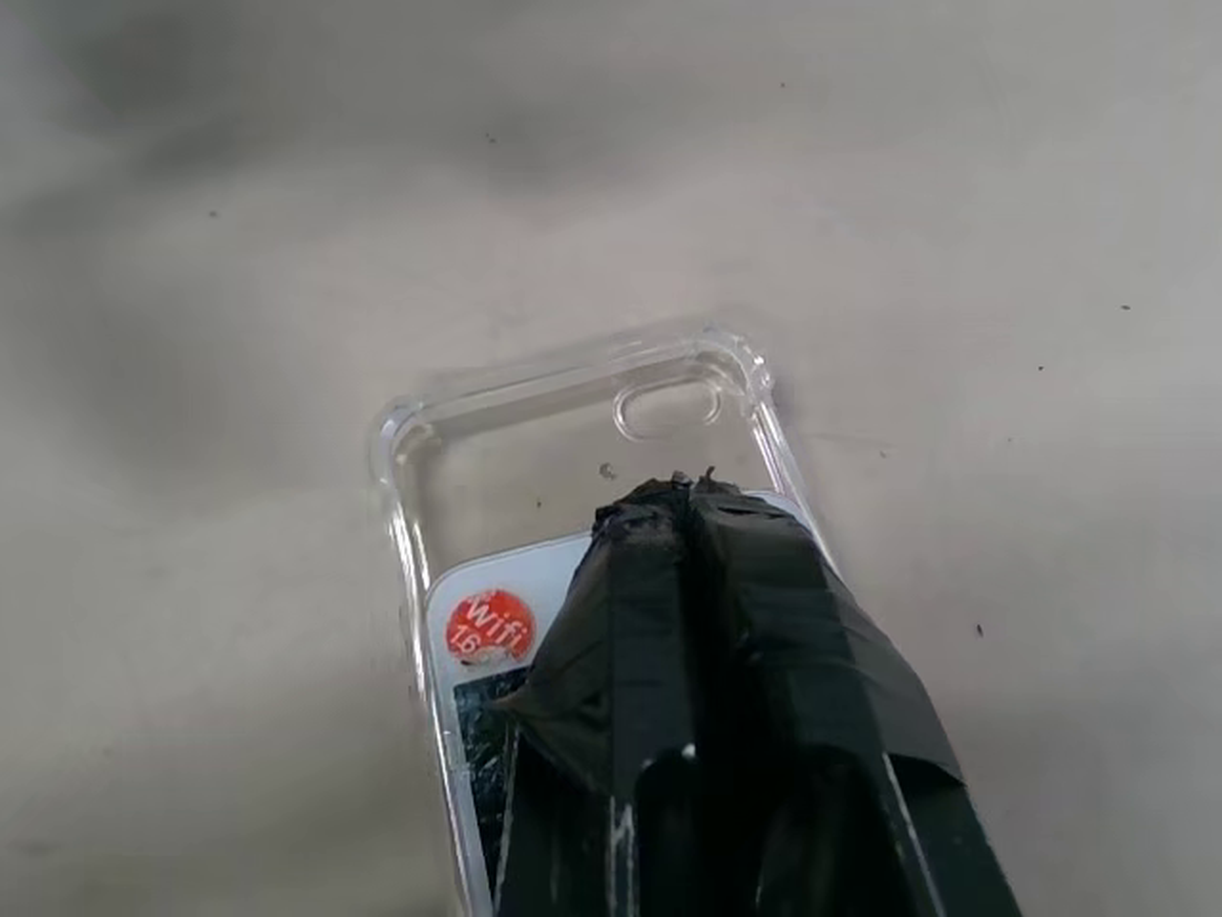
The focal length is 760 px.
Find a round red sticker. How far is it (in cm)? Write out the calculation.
Pixel: (489, 629)
Opposite edges: (447, 633), (534, 620)
Size in pixels = √((534 − 447)² + (633 − 620)²) = 88 px
Actual size ≈ 1.1 cm
Distance from the camera = focal length × actual size ÷ size in pixels = 760 × 1.1 ÷ 88 = 9.5 cm
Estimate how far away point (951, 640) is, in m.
0.095
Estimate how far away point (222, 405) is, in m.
0.105
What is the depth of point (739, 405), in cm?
10.9
